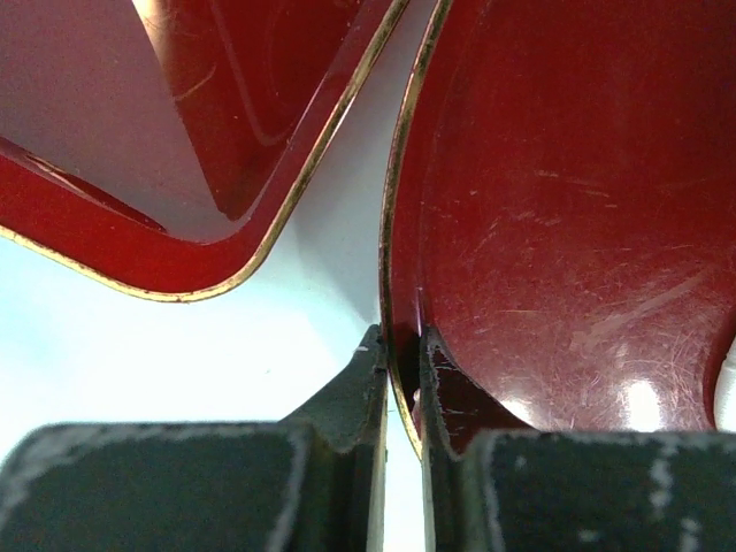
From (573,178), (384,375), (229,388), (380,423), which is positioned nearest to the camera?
(380,423)

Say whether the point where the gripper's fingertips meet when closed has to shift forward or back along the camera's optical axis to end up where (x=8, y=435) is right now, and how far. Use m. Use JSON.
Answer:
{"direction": "forward", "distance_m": 0.035}

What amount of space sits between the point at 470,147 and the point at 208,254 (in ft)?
0.247

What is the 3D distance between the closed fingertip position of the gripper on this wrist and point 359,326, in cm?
1.6

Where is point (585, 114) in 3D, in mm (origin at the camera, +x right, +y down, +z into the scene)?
(54, -40, 119)

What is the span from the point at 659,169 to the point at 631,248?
23mm

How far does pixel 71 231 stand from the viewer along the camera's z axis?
132 millimetres

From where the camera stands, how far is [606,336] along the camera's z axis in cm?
14.2

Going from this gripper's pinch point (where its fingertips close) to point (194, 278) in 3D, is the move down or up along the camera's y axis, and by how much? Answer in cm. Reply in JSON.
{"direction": "up", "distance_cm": 1.8}

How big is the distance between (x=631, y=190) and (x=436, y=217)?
0.181 ft

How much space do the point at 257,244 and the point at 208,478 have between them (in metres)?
0.096

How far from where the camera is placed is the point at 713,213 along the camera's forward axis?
13.0 centimetres

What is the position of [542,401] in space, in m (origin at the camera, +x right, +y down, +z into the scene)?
(0.053, 0.038, 0.145)

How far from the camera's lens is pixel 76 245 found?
13.0cm

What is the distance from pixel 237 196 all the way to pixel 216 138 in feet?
0.051

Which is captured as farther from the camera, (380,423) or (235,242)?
(235,242)

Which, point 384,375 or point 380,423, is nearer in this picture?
point 380,423

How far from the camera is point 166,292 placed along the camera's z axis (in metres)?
0.129

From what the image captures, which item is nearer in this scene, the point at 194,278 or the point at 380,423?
the point at 380,423

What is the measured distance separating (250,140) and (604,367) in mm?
121

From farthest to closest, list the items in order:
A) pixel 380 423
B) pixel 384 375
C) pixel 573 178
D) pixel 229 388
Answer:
pixel 229 388, pixel 573 178, pixel 384 375, pixel 380 423

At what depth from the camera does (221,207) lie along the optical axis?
14.0 cm

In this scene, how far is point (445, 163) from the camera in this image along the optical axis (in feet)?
0.391

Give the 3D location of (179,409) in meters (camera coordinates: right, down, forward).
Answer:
(-0.063, 0.046, 0.174)

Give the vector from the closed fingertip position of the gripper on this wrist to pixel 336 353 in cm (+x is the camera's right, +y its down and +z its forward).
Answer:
(-2.2, 0.6, 1.1)

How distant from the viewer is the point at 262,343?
160 mm

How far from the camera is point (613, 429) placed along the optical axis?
14.8 centimetres
